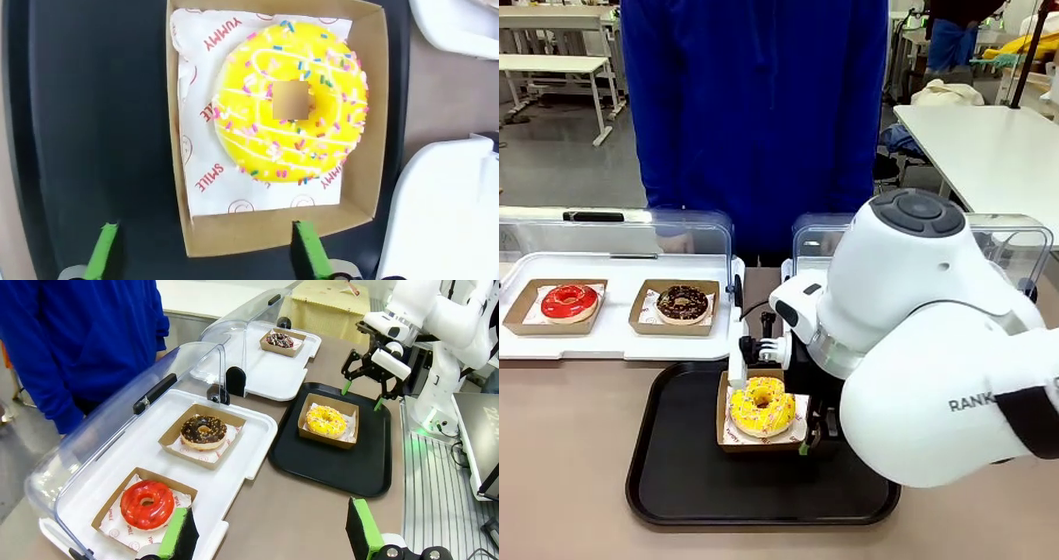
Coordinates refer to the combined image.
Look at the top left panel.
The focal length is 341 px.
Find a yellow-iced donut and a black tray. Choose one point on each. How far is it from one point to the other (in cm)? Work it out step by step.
Yellow-iced donut: at (306, 142), depth ≈ 18.1 cm
Black tray: at (89, 81), depth ≈ 18.8 cm
Offset across the image ≈ 12.9 cm
Depth offset = 18.8 - 18.1 = 0.7 cm
Total distance = √(offset across the image² + depth offset²) = √(12.9² + 0.7²) = 12.9 cm
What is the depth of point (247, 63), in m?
0.170
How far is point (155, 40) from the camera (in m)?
0.193
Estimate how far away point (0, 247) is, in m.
0.188
